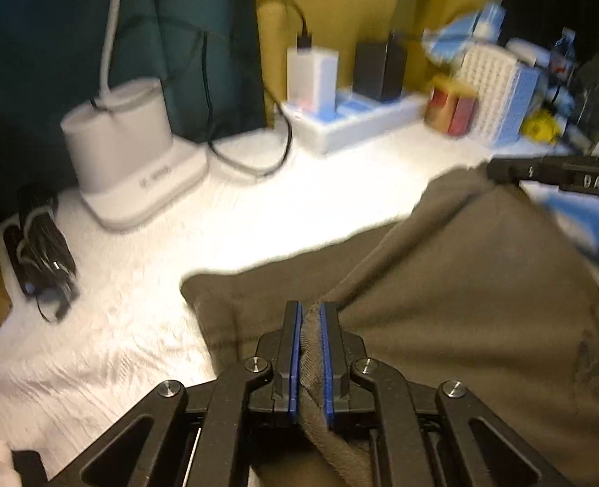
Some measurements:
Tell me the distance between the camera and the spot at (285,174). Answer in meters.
0.216 m.

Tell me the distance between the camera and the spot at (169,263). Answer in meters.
0.156 m.

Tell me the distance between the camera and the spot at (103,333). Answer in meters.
0.119 m.

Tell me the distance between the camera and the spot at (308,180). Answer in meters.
0.212 m.

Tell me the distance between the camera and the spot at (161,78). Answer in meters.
0.188 m.

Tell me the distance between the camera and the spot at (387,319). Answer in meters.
0.123 m.

